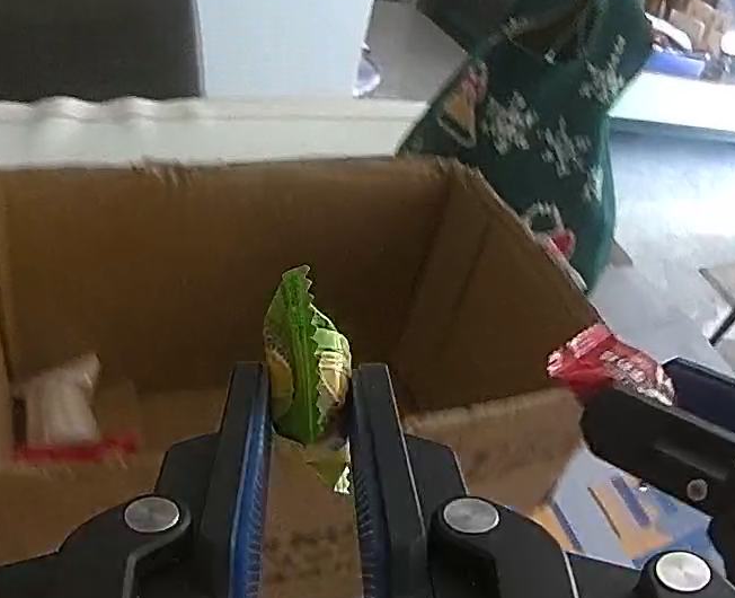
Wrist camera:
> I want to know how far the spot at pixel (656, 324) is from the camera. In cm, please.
That's 52.6 centimeters.
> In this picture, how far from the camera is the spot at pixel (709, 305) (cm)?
It's roughly 191.2 centimeters from the lens.
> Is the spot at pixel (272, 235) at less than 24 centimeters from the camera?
no
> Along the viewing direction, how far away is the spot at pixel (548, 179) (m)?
The depth is 0.441 meters.
